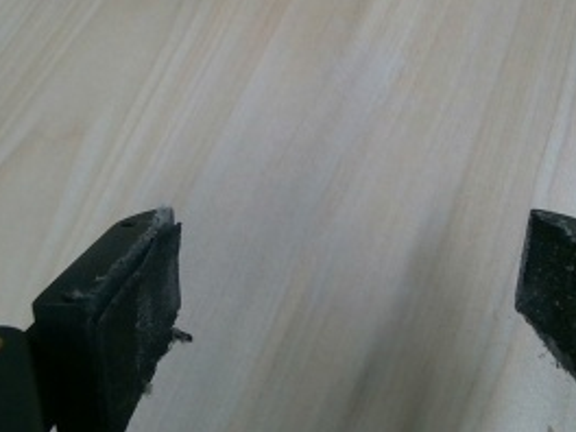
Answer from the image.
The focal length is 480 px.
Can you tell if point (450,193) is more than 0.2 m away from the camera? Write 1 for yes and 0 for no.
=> 0
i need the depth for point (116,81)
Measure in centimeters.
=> It's about 18.2 cm away.
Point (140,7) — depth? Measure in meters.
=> That's 0.192 m.
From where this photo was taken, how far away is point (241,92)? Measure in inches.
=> Looks like 6.8 in.
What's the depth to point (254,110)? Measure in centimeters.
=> Estimated at 16.9 cm.
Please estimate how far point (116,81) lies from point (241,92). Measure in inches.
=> Just about 1.9 in.
